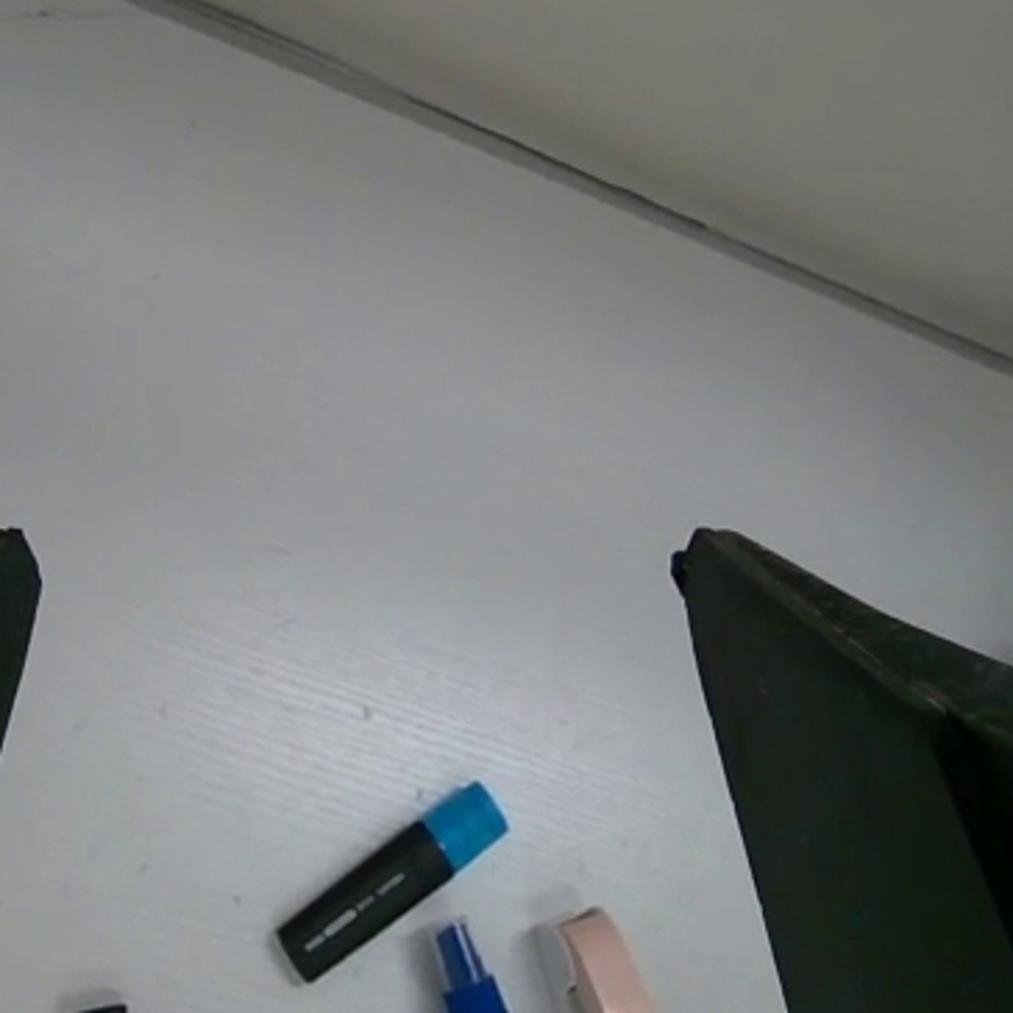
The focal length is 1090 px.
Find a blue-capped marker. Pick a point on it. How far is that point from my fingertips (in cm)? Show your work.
Where the fingertips would meet: at (357, 551), depth ~ 14.9 cm
Blue-capped marker: at (413, 864), depth ~ 44.5 cm
Ahead = object depth - fingertip depth = 44.5 - 14.9 = 29.6 cm
Right of the fingertips ~ 1.1 cm
Down from the fingertips ~ 16.0 cm
Straight-line distance = sqrt(ahead**2 + right**2 + down**2) = sqrt(29.6**2 + 1.1**2 + 16.0**2) = 33.7 cm
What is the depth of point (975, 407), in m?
0.693
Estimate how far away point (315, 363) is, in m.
0.542
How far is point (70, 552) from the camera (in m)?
0.464
